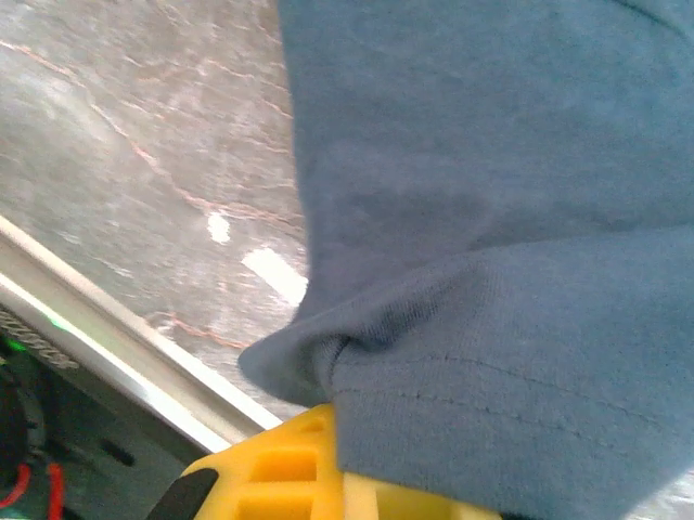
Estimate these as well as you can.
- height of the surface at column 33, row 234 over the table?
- 0 mm
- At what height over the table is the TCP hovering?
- 57 mm
